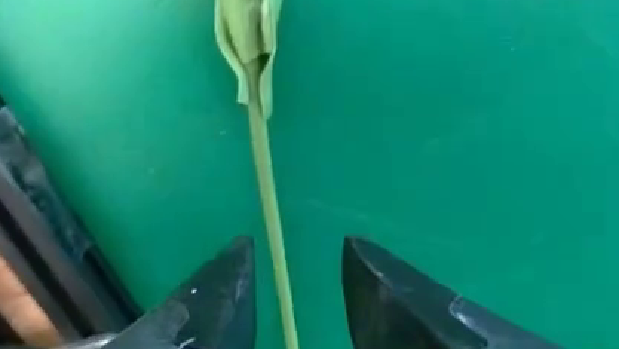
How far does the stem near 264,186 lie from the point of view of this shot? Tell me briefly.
Close to 16.0 centimetres.
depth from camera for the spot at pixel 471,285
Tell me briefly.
18.3 centimetres or so.
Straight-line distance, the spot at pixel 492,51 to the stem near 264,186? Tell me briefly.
About 8.0 centimetres apart.
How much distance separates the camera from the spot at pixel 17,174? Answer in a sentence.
It's 14.4 centimetres away.
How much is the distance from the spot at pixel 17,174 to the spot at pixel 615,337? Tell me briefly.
Around 22.5 centimetres.
